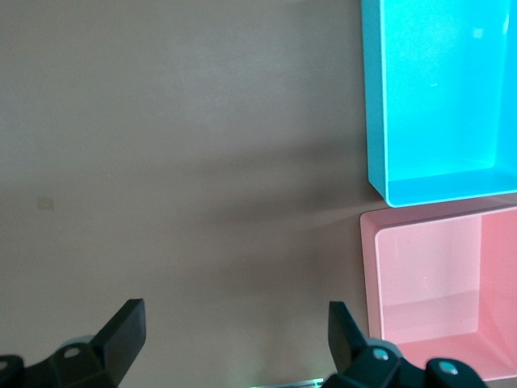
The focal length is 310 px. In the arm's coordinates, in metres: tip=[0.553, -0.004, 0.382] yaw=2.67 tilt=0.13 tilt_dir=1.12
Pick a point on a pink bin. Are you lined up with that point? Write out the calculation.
Pink bin: at (370, 279)
Spot straight below the gripper: (251, 174)
Offset right in the picture ≈ 0.205 m
Offset up in the picture ≈ -0.179 m
Picture right, in the arm's axes = (cos(yaw), sin(yaw)) = (cos(2.67), sin(2.67)) = (-0.891, 0.454)
Picture up, in the arm's axes = (-sin(yaw), cos(yaw)) = (-0.454, -0.891)
Move = offset right × picture right + offset up × picture up = 0.205 × (-0.891, 0.454) + (-0.179) × (-0.454, -0.891) = (-0.101, 0.253) m
New position = tip + move = (0.553, -0.004) + (-0.101, 0.253) = (0.452, 0.249) m
Length of the move = √((-0.101)² + 0.253²) = 0.272 m
Lined up (within 0.02 m)? 0.272 ≥ 0.02, so no
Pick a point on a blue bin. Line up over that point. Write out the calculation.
Blue bin: at (374, 105)
Spot straight below the gripper: (251, 174)
Offset right in the picture ≈ 0.183 m
Offset up in the picture ≈ 0.111 m
Picture right, in the arm's axes = (cos(yaw), sin(yaw)) = (cos(2.67), sin(2.67)) = (-0.891, 0.454)
Picture up, in the arm's axes = (-sin(yaw), cos(yaw)) = (-0.454, -0.891)
Move = offset right × picture right + offset up × picture up = 0.183 × (-0.891, 0.454) + 0.111 × (-0.454, -0.891) = (-0.213, -0.016) m
New position = tip + move = (0.553, -0.004) + (-0.213, -0.016) = (0.340, -0.020) m
Length of the move = √((-0.213)² + (-0.016)²) = 0.214 m
Lined up to begin with (within 0.02 m)? 0.214 ≥ 0.02, so no
